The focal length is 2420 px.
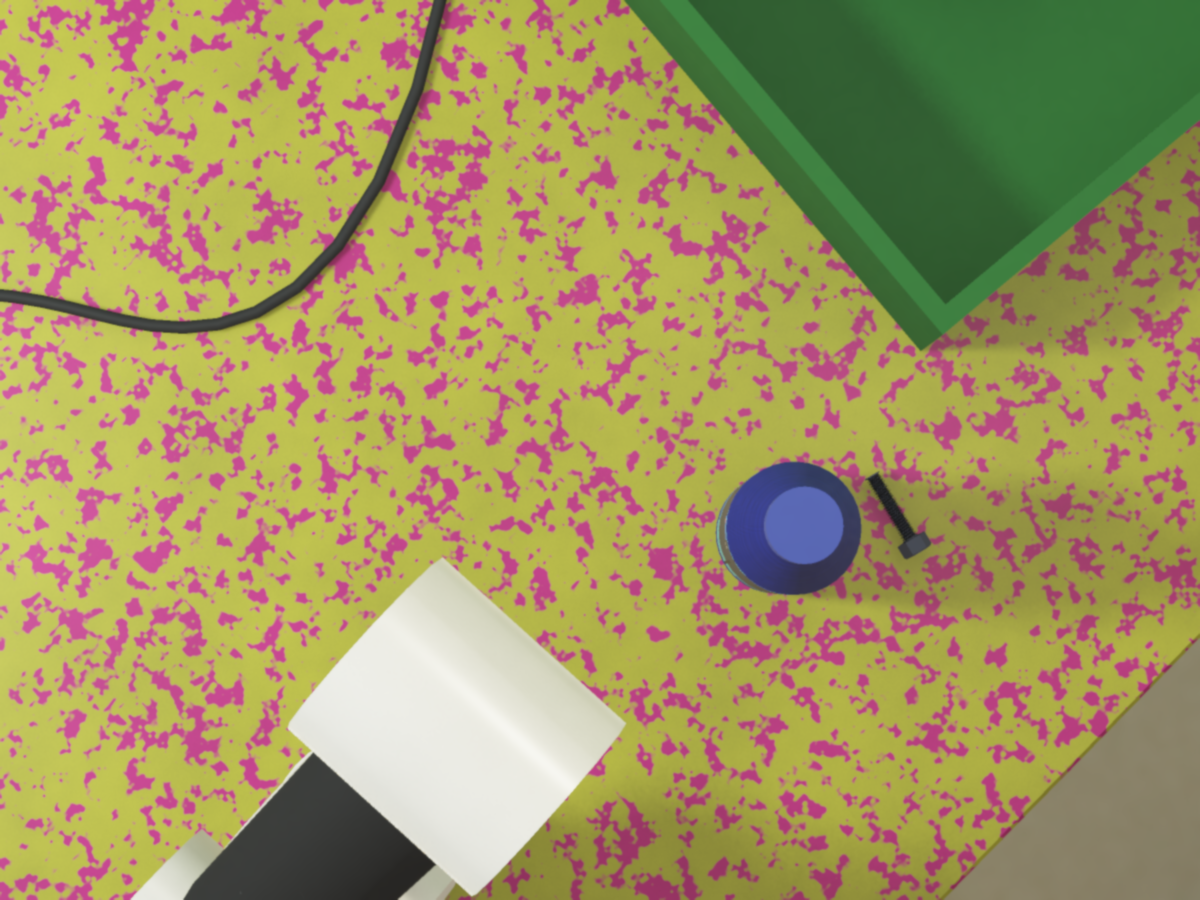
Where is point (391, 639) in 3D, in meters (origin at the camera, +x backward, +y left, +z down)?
(-0.680, 0.059, 0.053)

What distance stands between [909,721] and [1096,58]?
0.317 m

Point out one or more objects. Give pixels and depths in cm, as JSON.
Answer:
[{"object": "bottle", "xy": [789, 529], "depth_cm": 93.8}]

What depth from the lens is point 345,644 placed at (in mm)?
1104

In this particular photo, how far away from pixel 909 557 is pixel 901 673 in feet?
0.176

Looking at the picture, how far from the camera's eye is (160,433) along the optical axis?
1109 mm

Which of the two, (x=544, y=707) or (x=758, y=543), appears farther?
(x=758, y=543)

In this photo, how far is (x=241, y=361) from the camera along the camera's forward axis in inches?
43.74

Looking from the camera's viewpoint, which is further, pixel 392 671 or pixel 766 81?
pixel 766 81

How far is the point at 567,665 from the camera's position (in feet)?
3.618

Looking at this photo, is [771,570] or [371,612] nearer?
[771,570]

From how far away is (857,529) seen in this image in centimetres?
98.4

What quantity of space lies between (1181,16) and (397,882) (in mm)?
598

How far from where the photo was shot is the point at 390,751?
2.237 feet

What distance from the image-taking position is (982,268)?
1.109 m

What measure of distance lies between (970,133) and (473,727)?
530mm

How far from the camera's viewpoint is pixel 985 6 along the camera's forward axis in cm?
111.5

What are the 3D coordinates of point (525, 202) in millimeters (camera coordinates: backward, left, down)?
(-1114, 34, -114)
